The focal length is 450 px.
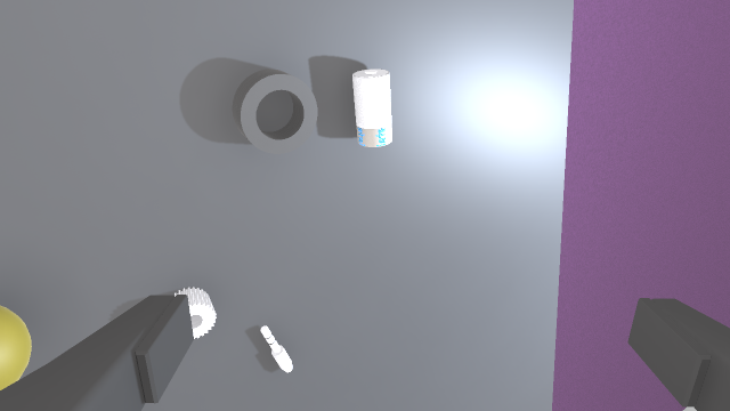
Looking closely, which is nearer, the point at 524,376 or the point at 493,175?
the point at 493,175

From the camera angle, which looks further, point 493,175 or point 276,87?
point 493,175

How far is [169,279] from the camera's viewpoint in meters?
0.316

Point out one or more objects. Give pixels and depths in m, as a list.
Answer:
- gear (201, 309): 0.314 m
- plug (277, 351): 0.380 m
- battery (373, 107): 0.314 m

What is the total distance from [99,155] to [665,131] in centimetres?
263.2

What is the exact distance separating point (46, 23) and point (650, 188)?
2.781m

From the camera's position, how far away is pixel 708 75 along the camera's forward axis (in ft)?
7.452

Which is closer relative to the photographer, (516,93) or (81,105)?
(81,105)

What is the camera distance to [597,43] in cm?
176.4

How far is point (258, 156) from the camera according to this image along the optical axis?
1.025 ft

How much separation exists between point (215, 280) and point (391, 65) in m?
0.205

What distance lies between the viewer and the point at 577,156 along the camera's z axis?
1.994m

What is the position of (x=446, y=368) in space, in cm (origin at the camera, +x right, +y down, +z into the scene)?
(9.6, 19.0, 53.3)

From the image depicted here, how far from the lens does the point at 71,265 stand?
0.918ft

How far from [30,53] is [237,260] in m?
0.176

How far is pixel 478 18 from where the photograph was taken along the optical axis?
1.174 ft

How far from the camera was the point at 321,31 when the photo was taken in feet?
0.982

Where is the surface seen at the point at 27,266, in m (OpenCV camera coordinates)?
(-0.199, 0.036, 0.268)
